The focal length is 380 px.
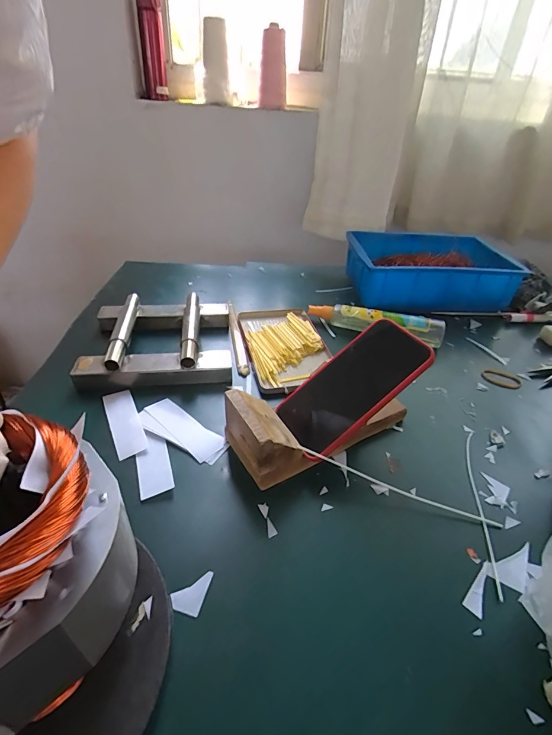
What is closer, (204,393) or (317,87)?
(204,393)

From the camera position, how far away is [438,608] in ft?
0.972

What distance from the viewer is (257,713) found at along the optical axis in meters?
0.238

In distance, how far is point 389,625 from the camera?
287 millimetres

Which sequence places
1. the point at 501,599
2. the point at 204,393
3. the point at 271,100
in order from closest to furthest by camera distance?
1. the point at 501,599
2. the point at 204,393
3. the point at 271,100

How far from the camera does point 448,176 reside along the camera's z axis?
976 mm

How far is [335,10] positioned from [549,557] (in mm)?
772

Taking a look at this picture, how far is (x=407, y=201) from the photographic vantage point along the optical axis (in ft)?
3.294

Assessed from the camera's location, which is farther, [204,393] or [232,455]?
[204,393]

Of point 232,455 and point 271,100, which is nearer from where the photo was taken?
point 232,455

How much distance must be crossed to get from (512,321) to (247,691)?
2.299 ft

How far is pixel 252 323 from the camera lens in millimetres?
611

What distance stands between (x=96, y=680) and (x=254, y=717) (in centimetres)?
10.1

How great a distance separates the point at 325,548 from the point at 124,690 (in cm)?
17.2

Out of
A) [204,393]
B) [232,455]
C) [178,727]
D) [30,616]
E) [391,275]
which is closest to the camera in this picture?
[30,616]

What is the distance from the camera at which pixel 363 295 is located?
2.245 ft

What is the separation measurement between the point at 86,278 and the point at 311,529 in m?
1.115

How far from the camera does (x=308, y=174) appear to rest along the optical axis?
93.5cm

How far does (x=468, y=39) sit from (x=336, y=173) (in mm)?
446

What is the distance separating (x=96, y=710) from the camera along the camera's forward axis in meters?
0.225

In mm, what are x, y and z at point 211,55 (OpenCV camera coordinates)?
(-153, -743, 897)

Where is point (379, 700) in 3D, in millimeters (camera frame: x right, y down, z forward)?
(69, 222, 251)

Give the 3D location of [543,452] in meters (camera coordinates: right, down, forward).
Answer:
(0.302, 0.096, 0.426)
